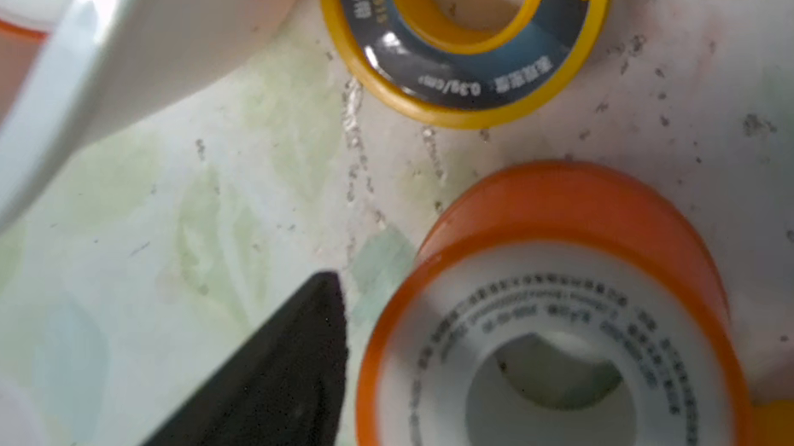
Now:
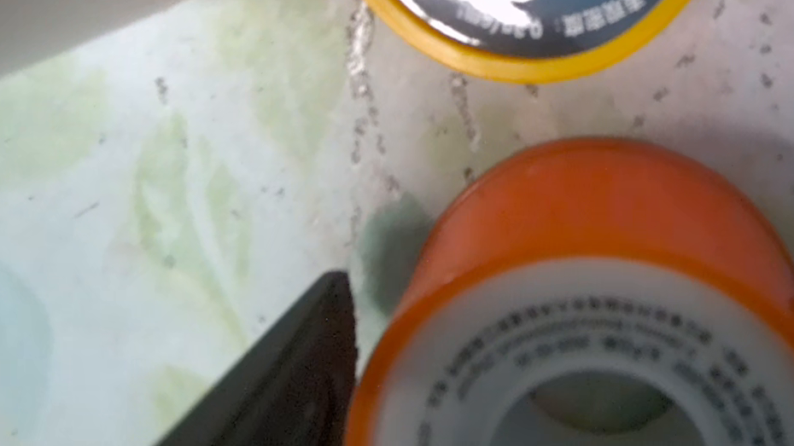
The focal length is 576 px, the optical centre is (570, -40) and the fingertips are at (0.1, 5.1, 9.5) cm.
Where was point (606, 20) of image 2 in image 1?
[525, 80]
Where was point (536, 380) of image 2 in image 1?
[499, 342]
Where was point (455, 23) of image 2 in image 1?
[417, 87]
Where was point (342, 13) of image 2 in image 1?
[339, 82]
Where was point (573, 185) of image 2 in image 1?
[520, 190]
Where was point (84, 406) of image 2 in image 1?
[132, 416]
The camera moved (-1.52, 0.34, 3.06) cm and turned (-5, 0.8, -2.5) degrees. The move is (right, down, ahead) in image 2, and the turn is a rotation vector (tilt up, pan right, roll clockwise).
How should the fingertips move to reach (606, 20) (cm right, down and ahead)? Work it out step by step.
Same point in image 1: (525, 80)
Lens distortion: small
With the camera's turn undone = (525, 80) rotated by (5, -0.8, 2.5) degrees = (514, 26)
Parallax in x = 514 − 606 = -92 px
Pixels from centre = 514 − 570 = -56 px
Depth = (focal length × move right − pixels from centre × move ahead) ÷ parallax = (576 × (-1.52) − (-56) × 3.06) ÷ (-92) = (-875.52 − (-171.36)) ÷ (-92) = -704.16 ÷ (-92) = 7.7 cm
Right of the camera = (x − centre x) × depth ÷ focal length = (606 − 570) × 7.7 ÷ 576 = 0.5 cm
Down from the camera = (y − centre y) × depth ÷ focal length = (20 − (-40)) × 7.7 ÷ 576 = 0.8 cm
Offset = (right, down, depth) − fingertips = (0.5, 0.8, 7.7) − (0.1, 5.1, 9.5) = (0.4, -4.3, -1.8) cm
Between the fingers? no
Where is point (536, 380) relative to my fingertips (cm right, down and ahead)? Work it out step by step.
Same point in image 1: (499, 342)
Lens distortion: small
With the camera's turn undone = (499, 342) rotated by (5, -0.8, 2.5) degrees = (480, 271)
Parallax in y = 271 − 380 = -109 px
Pixels from centre = 271 − (-40) = 311 px
Depth = (focal length × move down − pixels from centre × move ahead) ÷ parallax = (576 × 0.34 − 311 × 3.06) ÷ (-109) = (195.84 − 951.66) ÷ (-109) = -755.82 ÷ (-109) = 6.9 cm
Right of the camera ≈ -0.4 cm
Down from the camera ≈ 4.7 cm
Offset = (right, down, depth) − fingertips = (-0.4, 4.7, 6.9) − (0.1, 5.1, 9.5) = (-0.5, -0.4, -2.6) cm
Between the fingers? maybe
